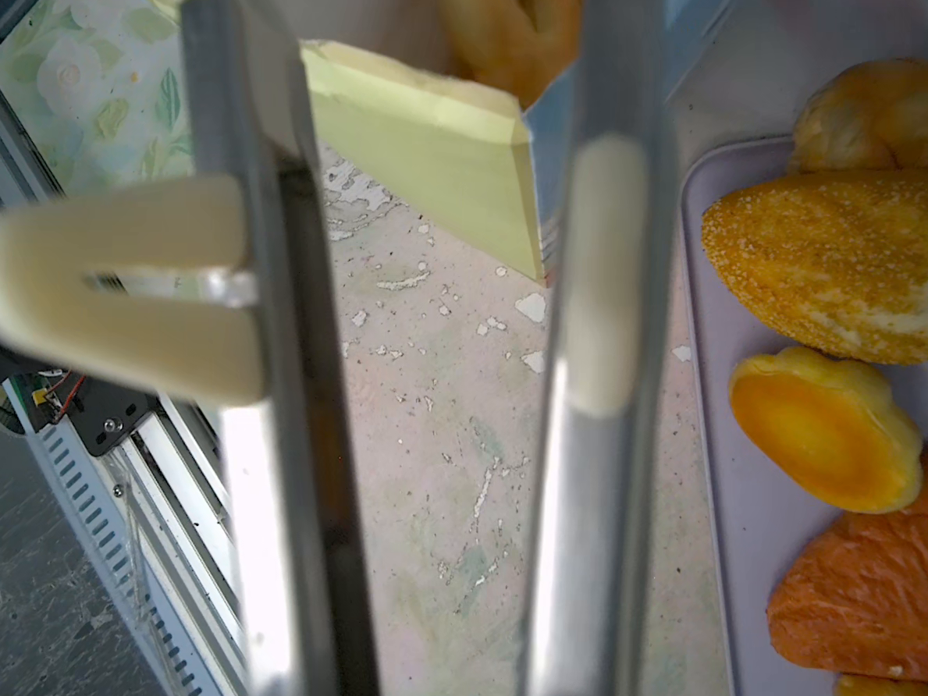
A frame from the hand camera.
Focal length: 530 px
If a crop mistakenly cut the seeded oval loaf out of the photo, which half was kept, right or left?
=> Left.
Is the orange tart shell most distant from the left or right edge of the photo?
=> Left.
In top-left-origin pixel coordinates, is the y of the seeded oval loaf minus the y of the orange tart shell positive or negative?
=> Negative.
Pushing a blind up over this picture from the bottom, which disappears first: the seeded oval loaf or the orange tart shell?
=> The orange tart shell.
